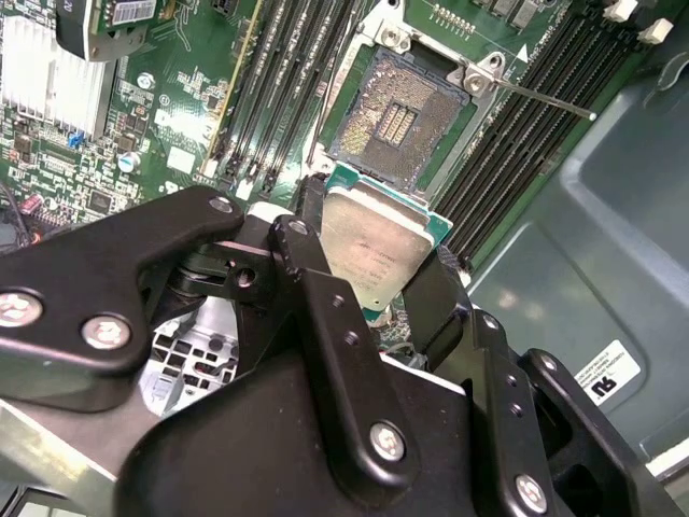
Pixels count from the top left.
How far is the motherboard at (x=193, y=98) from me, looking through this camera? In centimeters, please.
Approximately 21.3 centimeters

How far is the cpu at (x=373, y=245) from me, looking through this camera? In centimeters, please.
Approximately 14.9 centimeters

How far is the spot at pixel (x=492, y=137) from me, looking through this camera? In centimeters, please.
Approximately 21.9 centimeters

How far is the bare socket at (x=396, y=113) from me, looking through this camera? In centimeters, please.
Approximately 21.4 centimeters

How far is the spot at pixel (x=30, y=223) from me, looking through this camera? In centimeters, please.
Approximately 24.6 centimeters

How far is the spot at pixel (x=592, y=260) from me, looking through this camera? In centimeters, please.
Approximately 18.7 centimeters

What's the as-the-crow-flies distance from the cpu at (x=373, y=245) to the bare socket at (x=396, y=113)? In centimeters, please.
Approximately 9.5 centimeters

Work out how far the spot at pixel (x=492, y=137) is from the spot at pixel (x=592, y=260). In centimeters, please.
Approximately 7.8 centimeters

